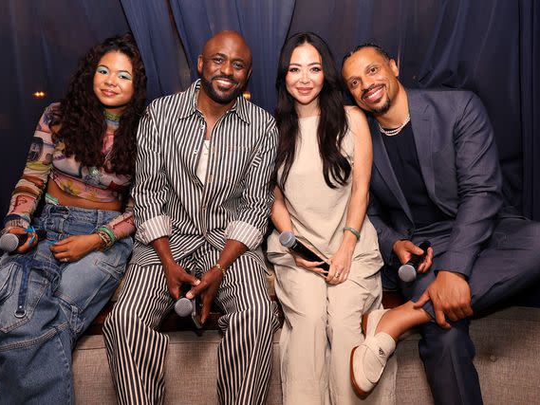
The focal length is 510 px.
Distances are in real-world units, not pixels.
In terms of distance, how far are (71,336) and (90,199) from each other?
1.82 ft

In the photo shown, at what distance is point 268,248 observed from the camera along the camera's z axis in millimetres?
2006

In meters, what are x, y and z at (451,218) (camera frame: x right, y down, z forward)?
(0.72, 0.06, 2.02)

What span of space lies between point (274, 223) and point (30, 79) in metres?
1.21

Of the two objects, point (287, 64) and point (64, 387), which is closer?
point (64, 387)

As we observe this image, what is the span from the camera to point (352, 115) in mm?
2025

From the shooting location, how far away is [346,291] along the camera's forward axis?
1806 mm

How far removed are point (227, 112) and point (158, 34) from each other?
488mm

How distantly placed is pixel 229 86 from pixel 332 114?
417 mm

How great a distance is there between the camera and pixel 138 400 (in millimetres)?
1534

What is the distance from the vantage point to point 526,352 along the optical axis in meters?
1.81

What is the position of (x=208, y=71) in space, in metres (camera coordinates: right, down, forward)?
(-0.23, -0.49, 1.89)

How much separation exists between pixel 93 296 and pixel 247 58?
40.7 inches

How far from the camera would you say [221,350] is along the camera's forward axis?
1669mm

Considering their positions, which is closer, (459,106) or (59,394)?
(59,394)

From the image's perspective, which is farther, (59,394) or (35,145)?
(35,145)

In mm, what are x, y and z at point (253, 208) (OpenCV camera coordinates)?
(-61, 22, 1932)

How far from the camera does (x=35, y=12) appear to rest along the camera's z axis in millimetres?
2113

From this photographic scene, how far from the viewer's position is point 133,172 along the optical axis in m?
2.04

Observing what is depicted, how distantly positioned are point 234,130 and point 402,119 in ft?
2.18

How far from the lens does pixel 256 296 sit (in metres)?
1.72
